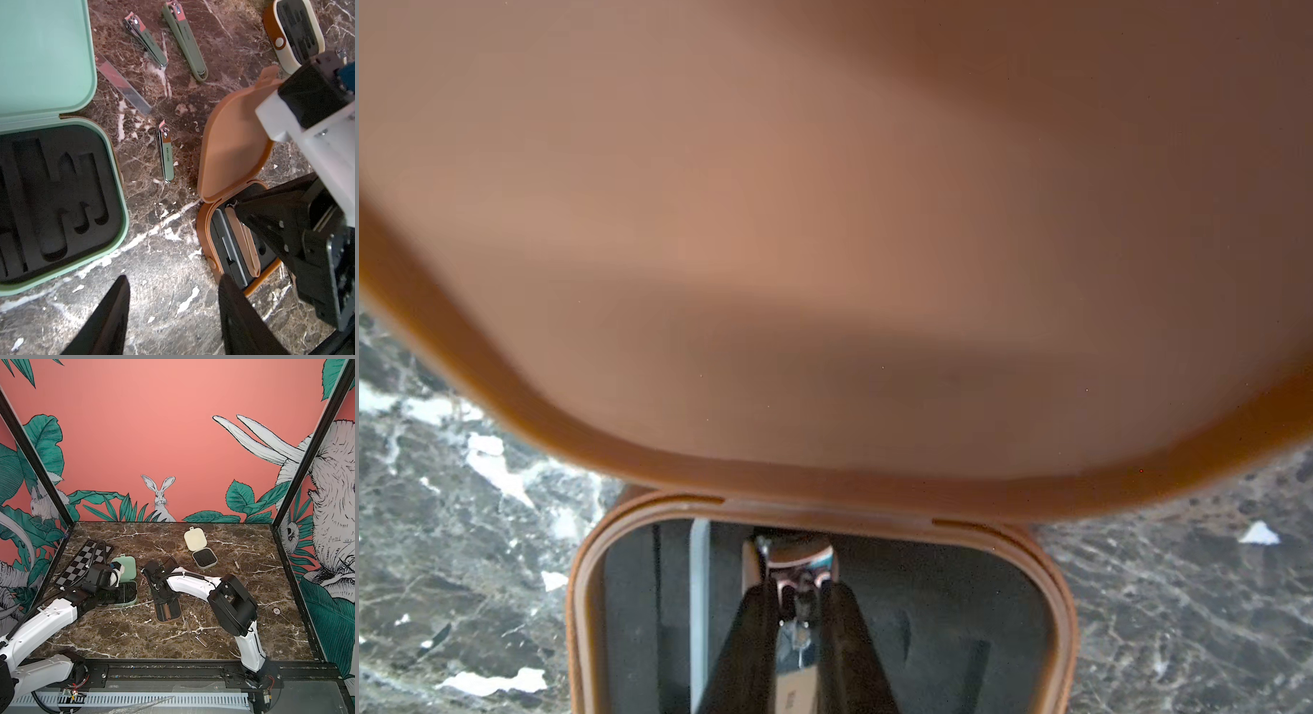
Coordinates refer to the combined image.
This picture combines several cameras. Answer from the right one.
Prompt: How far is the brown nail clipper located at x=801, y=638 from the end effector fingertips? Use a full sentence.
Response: The brown nail clipper located at x=801, y=638 sits 19 mm from the gripper's fingertips.

